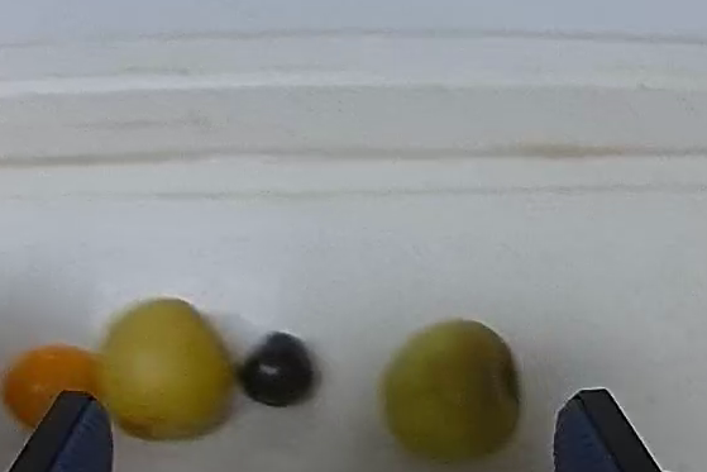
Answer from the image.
How do I get the yellow apple at (167,370) to the location of the green apple at (452,391)? Answer in camera directions: left/right, up/down, forward/back. [cm]
Answer:
9.1 cm right / 0.5 cm down / 0.8 cm back
From the camera's view, to reach the dark plum, which way must the yellow apple at (167,370) travel horizontally?
Answer:
right
Based on the photo, is the green apple at (452,391) too wide to grip with fingers that open to 10 cm? Answer yes or no.
Answer:
no
